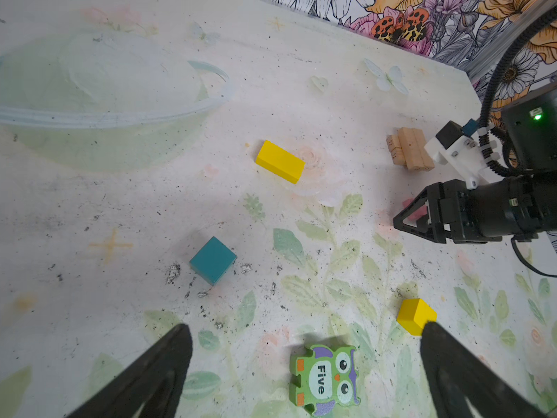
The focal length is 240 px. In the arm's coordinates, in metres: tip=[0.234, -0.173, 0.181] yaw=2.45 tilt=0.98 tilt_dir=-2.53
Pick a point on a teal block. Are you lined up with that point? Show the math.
Teal block: at (212, 261)
Where the gripper would land, going straight down: (240, 335)
Gap right in the image ≈ -0.038 m
Gap up in the image ≈ 0.058 m
Image right, in the arm's axes = (cos(yaw), sin(yaw)) = (cos(2.45), sin(2.45)) = (-0.770, 0.638)
Image up, in the arm's axes = (-sin(yaw), cos(yaw)) = (-0.638, -0.770)
Move = gap right * image right + gap up * image up = -0.038 * (-0.770, 0.638) + 0.058 * (-0.638, -0.770) = (-0.008, -0.069) m
New position = tip + move = (0.234, -0.173) + (-0.008, -0.069) = (0.226, -0.242) m
Distance to move = sqrt((-0.008)^2 + (-0.069)^2) = 0.069 m
Lined up (within 0.02 m)? 0.069 >= 0.02, so no
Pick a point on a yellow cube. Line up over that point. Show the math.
Yellow cube: at (415, 314)
Where the gripper would land, going straight down: (240, 335)
Gap right in the image ≈ 0.203 m
Gap up in the image ≈ 0.020 m
Image right, in the arm's axes = (cos(yaw), sin(yaw)) = (cos(2.45), sin(2.45)) = (-0.770, 0.638)
Image up, in the arm's axes = (-sin(yaw), cos(yaw)) = (-0.638, -0.770)
Move = gap right * image right + gap up * image up = 0.203 * (-0.770, 0.638) + 0.020 * (-0.638, -0.770) = (-0.169, 0.114) m
New position = tip + move = (0.234, -0.173) + (-0.169, 0.114) = (0.065, -0.059) m
Distance to move = sqrt((-0.169)^2 + 0.114^2) = 0.204 m
Lined up before the move (within 0.02 m)? 0.204 >= 0.02, so no
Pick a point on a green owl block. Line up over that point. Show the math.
Green owl block: at (324, 371)
Where the gripper would land, going straight down: (240, 335)
Gap right in the image ≈ 0.082 m
Gap up in the image ≈ -0.030 m
Image right, in the arm's axes = (cos(yaw), sin(yaw)) = (cos(2.45), sin(2.45)) = (-0.770, 0.638)
Image up, in the arm's axes = (-sin(yaw), cos(yaw)) = (-0.638, -0.770)
Move = gap right * image right + gap up * image up = 0.082 * (-0.770, 0.638) + (-0.030) * (-0.638, -0.770) = (-0.044, 0.075) m
New position = tip + move = (0.234, -0.173) + (-0.044, 0.075) = (0.190, -0.098) m
Distance to move = sqrt((-0.044)^2 + 0.075^2) = 0.087 m
Lined up before the move (within 0.02 m)? 0.087 >= 0.02, so no
